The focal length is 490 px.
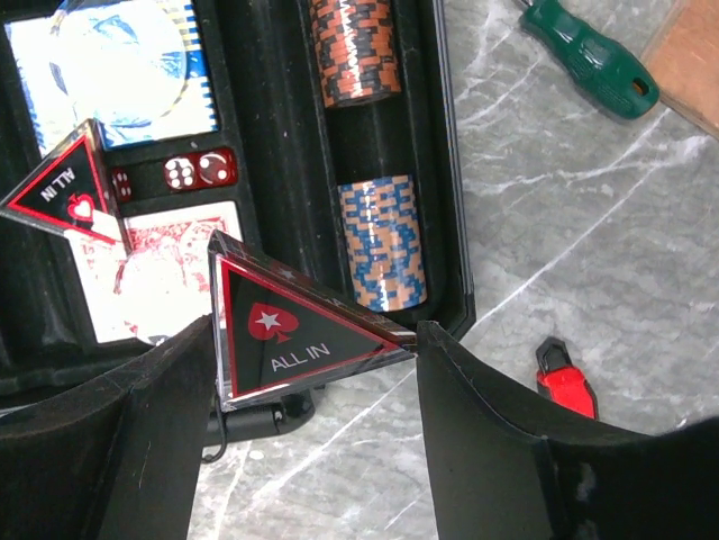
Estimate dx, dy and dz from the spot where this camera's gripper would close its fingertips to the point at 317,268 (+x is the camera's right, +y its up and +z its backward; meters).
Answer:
(-0.011, 0.019, -0.130)

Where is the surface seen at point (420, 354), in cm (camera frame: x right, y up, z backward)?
(1.7, -2.4, -13.8)

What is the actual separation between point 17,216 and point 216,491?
0.21 m

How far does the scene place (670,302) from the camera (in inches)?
12.74

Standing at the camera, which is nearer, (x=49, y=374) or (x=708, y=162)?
(x=49, y=374)

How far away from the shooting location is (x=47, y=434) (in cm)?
6.0

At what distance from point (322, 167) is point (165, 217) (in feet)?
0.29

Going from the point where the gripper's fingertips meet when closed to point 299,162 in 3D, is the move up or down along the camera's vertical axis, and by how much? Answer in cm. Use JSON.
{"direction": "up", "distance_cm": 7.8}

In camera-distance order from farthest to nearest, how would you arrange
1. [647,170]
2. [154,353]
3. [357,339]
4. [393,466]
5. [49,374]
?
[393,466], [647,170], [49,374], [357,339], [154,353]

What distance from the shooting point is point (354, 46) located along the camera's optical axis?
226 mm

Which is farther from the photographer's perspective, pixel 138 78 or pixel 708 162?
pixel 708 162

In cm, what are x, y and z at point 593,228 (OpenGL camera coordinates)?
(14.4, 2.5, -30.7)

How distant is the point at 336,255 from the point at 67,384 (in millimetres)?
160

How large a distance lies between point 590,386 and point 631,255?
0.09 m

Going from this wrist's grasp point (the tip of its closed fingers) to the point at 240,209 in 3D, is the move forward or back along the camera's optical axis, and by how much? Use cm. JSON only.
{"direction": "forward", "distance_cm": 10.9}

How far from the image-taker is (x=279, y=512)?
0.33 meters

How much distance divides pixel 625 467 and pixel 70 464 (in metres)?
0.07

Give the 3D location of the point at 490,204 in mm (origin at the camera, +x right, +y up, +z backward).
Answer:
(78, 40, -297)

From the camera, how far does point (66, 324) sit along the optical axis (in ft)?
0.91

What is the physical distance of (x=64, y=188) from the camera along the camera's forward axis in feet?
0.78

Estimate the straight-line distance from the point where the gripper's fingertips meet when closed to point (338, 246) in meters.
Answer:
0.12

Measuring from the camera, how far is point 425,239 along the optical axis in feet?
0.85

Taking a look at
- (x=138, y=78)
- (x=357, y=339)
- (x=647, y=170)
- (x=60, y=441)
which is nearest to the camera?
(x=60, y=441)

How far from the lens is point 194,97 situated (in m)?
0.24

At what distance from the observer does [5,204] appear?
9.27 inches

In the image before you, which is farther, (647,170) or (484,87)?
(647,170)

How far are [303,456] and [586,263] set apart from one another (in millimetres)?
221
